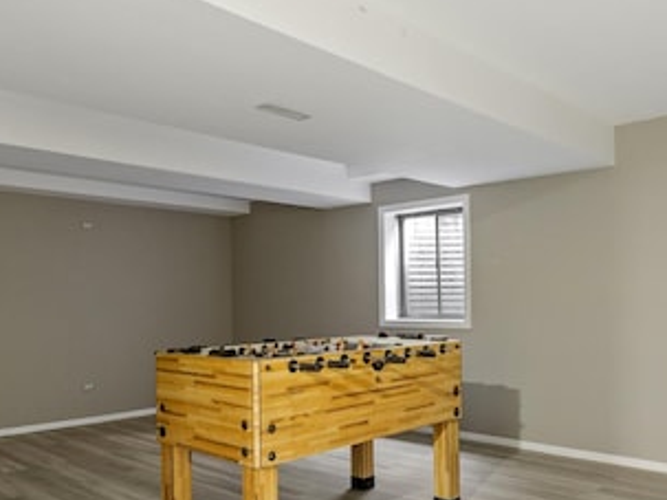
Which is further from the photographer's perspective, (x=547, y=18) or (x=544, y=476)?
(x=544, y=476)

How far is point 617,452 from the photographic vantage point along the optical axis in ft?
16.2

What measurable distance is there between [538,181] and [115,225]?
4473mm

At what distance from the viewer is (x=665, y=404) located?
15.4ft

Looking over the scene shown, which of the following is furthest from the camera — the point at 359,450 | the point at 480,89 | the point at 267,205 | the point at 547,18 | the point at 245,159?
the point at 267,205

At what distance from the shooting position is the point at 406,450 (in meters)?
5.52

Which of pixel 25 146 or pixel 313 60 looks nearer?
pixel 313 60

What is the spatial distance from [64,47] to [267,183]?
3.02 meters

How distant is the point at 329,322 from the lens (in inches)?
280

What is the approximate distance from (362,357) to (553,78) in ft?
6.70

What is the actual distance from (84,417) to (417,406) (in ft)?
14.6

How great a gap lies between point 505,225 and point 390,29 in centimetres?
296

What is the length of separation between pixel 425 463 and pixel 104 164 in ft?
10.8

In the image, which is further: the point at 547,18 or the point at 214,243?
the point at 214,243

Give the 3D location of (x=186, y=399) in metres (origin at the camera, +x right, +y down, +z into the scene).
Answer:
(-0.74, 0.75, 3.33)

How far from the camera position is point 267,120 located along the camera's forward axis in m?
3.82

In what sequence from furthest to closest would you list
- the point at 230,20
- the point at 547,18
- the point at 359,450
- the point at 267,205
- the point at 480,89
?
1. the point at 267,205
2. the point at 359,450
3. the point at 480,89
4. the point at 547,18
5. the point at 230,20

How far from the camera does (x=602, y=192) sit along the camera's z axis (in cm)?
512

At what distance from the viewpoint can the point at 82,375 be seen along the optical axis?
22.7ft

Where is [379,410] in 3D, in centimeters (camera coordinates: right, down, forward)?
(25, 87, 359)

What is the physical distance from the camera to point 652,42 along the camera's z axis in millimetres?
3402

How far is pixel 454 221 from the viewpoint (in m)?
6.30

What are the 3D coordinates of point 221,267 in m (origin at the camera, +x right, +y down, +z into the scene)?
(-1.40, 0.22, 8.29)
